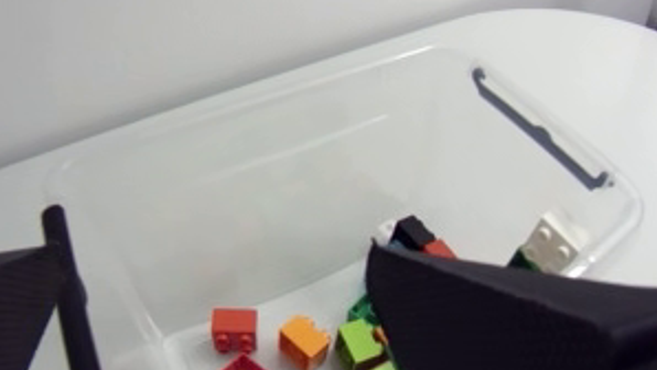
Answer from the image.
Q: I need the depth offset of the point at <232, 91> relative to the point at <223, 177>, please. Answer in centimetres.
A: approx. 29.7 centimeters
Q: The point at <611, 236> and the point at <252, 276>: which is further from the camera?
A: the point at <252, 276>
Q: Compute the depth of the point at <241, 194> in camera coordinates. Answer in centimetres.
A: approx. 30.9 centimeters
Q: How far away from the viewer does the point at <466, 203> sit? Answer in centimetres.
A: approx. 36.9 centimeters
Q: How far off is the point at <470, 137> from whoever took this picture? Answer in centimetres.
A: approx. 34.5 centimeters
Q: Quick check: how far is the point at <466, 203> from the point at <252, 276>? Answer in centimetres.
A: approx. 16.7 centimeters
